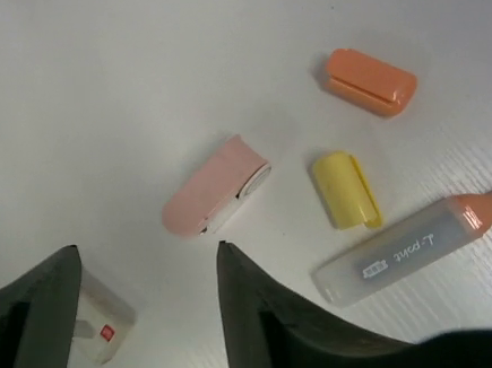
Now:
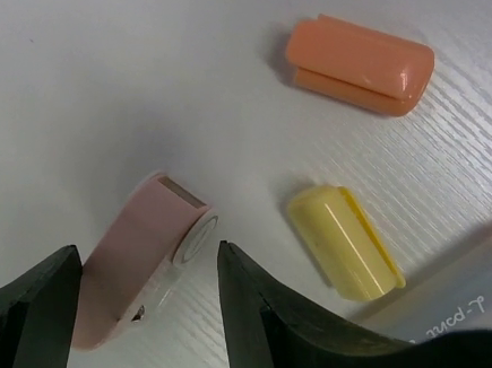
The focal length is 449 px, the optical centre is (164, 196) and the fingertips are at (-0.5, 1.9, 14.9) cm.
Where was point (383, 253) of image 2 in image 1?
[371, 198]
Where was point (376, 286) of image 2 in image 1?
[362, 216]
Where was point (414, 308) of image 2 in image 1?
[387, 242]
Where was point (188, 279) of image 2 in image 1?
[247, 207]
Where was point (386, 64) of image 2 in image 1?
[386, 81]
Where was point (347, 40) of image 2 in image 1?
[364, 64]
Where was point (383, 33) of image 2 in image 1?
[388, 64]
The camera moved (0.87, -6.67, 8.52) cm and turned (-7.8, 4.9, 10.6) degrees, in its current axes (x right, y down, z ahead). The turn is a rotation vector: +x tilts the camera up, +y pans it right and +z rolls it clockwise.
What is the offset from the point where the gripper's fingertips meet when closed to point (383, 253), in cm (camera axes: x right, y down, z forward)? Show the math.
Same point in image 1: (371, 198)
Lens distortion: small
With the camera's turn undone = (371, 198) rotated by (7.8, -4.9, -10.6) degrees = (320, 104)
Shift in y = 104 - 253 = -149 px
Pixels from centre = 104 - 196 = -92 px
Depth = (focal length · move down - pixels from centre · move ahead) / shift = (449 · (-6.67) - (-92) · 8.52) / (-149) = (-2994.83 - (-783.84)) / (-149) = -2210.99 / (-149) = 14.8 cm
Right of the camera = (x - centre x) · depth / focal length = (383 - 164) · 14.8 / 449 = 7.2 cm
Down from the camera = (y - centre y) · depth / focal length = (253 - 196) · 14.8 / 449 = 1.9 cm
From the fingertips = (right, down, depth) - fingertips = (7.2, 1.9, 14.8) - (-0.5, 1.9, 14.9) = (7.7, 0.0, -0.1) cm
Would the fingertips close on that exact spot? no
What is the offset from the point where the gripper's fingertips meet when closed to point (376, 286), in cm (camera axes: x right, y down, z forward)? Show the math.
Same point in image 1: (362, 216)
Lens distortion: small
With the camera's turn undone = (362, 216) rotated by (7.8, -4.9, -10.6) degrees = (314, 123)
Shift in y = 123 - 286 = -163 px
Pixels from centre = 123 - 196 = -73 px
Depth = (focal length · move down - pixels from centre · move ahead) / shift = (449 · (-6.67) - (-73) · 8.52) / (-163) = (-2994.83 - (-621.96)) / (-163) = -2372.87 / (-163) = 14.6 cm
Right of the camera = (x - centre x) · depth / focal length = (376 - 164) · 14.6 / 449 = 6.9 cm
Down from the camera = (y - centre y) · depth / focal length = (286 - 196) · 14.6 / 449 = 2.9 cm
From the fingertips = (right, down, depth) - fingertips = (6.9, 2.9, 14.6) - (-0.5, 1.9, 14.9) = (7.4, 1.0, -0.3) cm
Would the fingertips close on that exact spot? no
